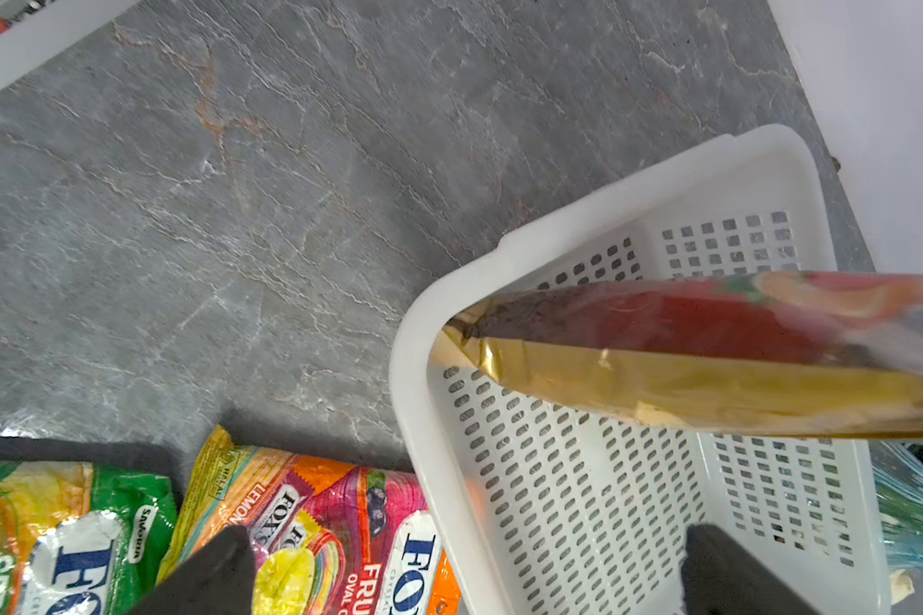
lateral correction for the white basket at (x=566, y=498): right
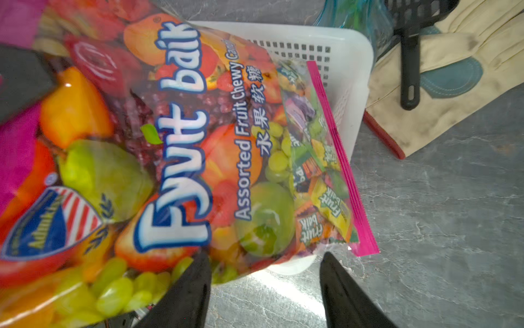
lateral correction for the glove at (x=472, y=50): right
